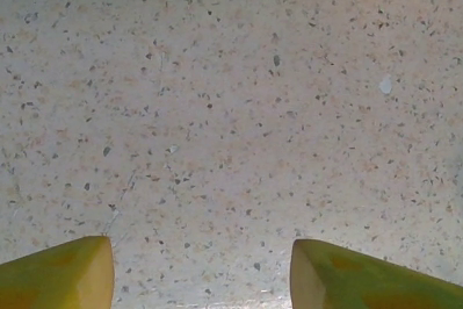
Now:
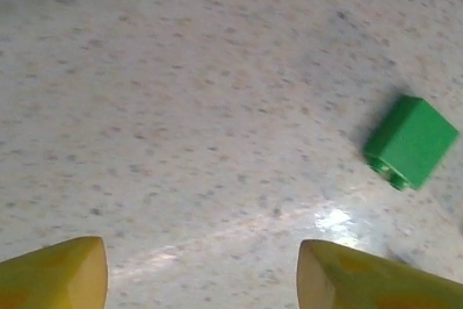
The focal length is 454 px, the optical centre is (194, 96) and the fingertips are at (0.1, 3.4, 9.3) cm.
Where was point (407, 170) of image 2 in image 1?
out of view
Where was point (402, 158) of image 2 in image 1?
out of view
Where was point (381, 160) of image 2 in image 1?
out of view
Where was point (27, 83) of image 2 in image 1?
[227, 137]
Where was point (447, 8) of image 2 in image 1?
out of view
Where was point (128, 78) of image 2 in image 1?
[310, 149]
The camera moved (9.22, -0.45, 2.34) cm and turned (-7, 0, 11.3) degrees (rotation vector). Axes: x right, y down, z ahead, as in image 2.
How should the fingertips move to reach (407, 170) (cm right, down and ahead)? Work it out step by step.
Match in image 1: out of view, so can't triangulate
Depth by eye ≈ 23.0 cm
Right of the camera = (x - centre x) * depth / focal length = (407 - 194) * 23.0 / 454 = 10.8 cm
Down from the camera = (y - centre y) * depth / focal length = (170 - 96) * 23.0 / 454 = 3.7 cm
Offset = (right, down, depth) - fingertips = (10.8, 3.7, 23.0) - (0.1, 3.4, 9.3) = (10.7, 0.3, 13.7) cm
Is that point where the fingertips would close? no
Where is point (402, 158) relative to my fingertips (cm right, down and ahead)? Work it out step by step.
Match in image 1: out of view, so can't triangulate
Depth by eye ≈ 22.9 cm
Right of the camera = (x - centre x) * depth / focal length = (402 - 194) * 22.9 / 454 = 10.5 cm
Down from the camera = (y - centre y) * depth / focal length = (158 - 96) * 22.9 / 454 = 3.1 cm
Offset = (right, down, depth) - fingertips = (10.5, 3.1, 22.9) - (0.1, 3.4, 9.3) = (10.4, -0.3, 13.6) cm
Is that point where the fingertips would close? no
